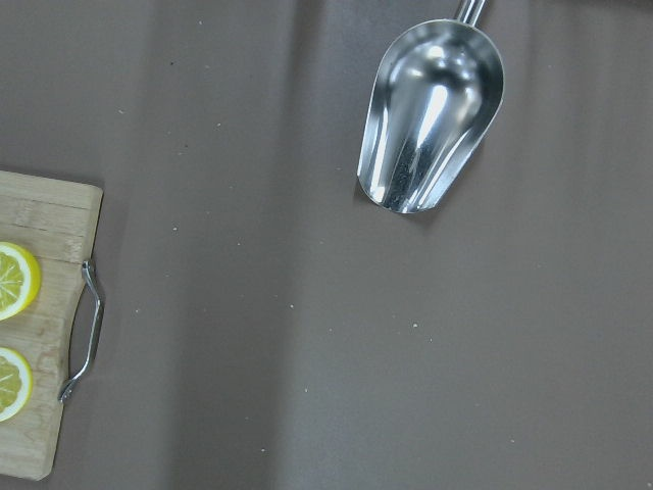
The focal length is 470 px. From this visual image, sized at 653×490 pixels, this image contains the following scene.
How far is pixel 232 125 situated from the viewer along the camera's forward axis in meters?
0.400

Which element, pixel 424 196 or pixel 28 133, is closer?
pixel 424 196

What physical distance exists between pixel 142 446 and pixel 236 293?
0.480 ft

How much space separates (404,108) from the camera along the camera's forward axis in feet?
1.207

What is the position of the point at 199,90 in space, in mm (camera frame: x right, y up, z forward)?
(-110, 131, 403)

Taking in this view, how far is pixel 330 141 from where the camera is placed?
39.8cm

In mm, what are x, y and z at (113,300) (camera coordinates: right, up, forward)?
(-179, -48, 394)

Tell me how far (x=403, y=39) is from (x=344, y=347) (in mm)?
246

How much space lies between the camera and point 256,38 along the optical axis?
404 millimetres

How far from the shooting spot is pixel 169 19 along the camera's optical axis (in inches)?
16.03

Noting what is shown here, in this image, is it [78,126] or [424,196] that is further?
[78,126]

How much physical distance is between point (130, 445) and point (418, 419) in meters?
0.237

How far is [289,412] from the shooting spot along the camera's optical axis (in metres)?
0.385

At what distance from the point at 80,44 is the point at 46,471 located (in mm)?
358

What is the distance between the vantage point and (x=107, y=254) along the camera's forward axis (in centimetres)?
39.6

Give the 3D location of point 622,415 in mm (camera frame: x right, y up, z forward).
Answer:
(238, -139, 379)

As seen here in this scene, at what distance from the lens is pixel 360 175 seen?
0.381 meters

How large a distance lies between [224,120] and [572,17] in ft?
1.009

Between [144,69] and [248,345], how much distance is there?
0.251 m

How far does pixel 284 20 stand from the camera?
405 millimetres
